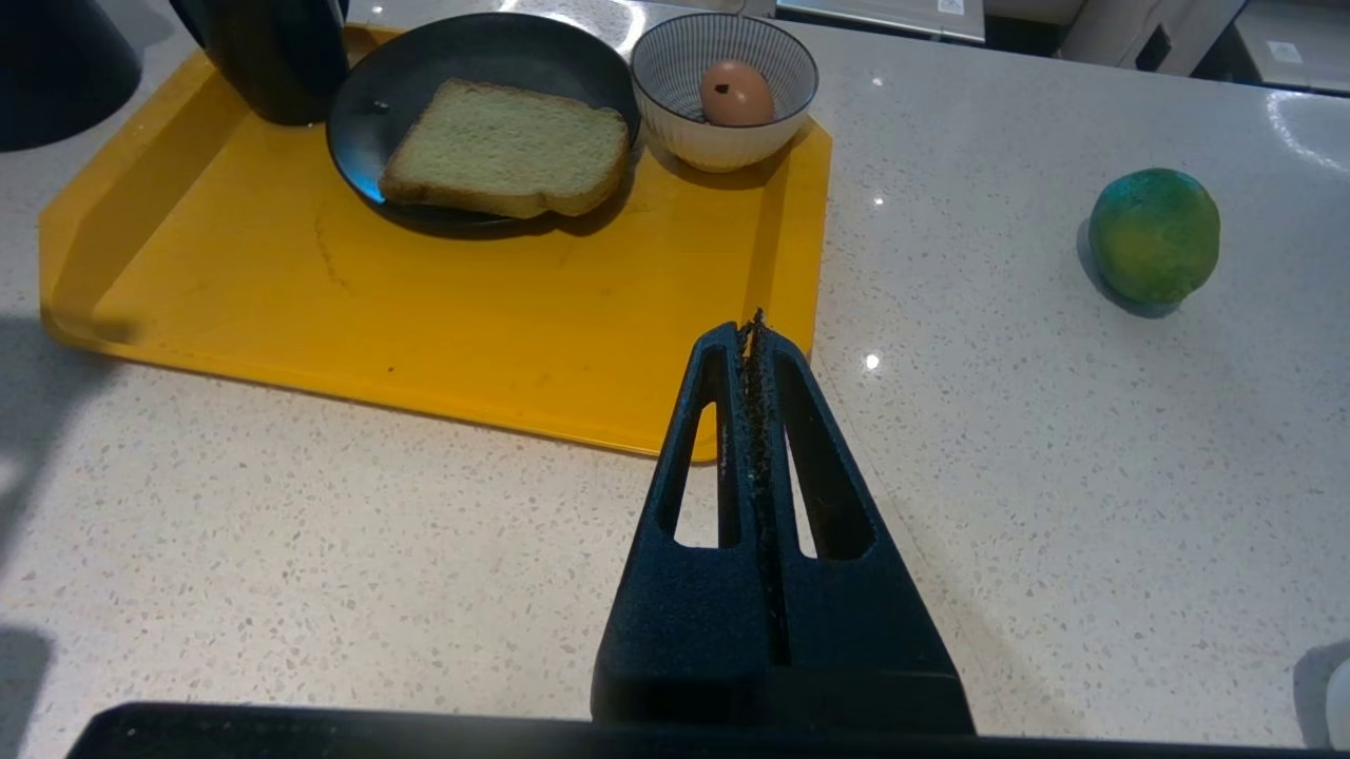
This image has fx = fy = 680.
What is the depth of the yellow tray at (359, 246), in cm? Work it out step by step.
Real size: about 42.9 cm
Opposite edges: (44, 211), (816, 297)
Size in the image = sqrt((816 - 44)^2 + (297 - 211)^2) = 777 px
Distance from the camera = focal length * real size / size in the image = 680 * 42.9 / 777 = 37.5 cm
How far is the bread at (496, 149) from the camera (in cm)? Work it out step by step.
Real size: about 14.0 cm
Opposite edges: (403, 138), (625, 166)
Size in the image = sqrt((625 - 403)^2 + (166 - 138)^2) = 224 px
Distance from the camera = focal length * real size / size in the image = 680 * 14.0 / 224 = 42.5 cm
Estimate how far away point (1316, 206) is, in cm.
46.7
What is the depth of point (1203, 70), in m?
1.27
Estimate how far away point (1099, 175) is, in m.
0.47
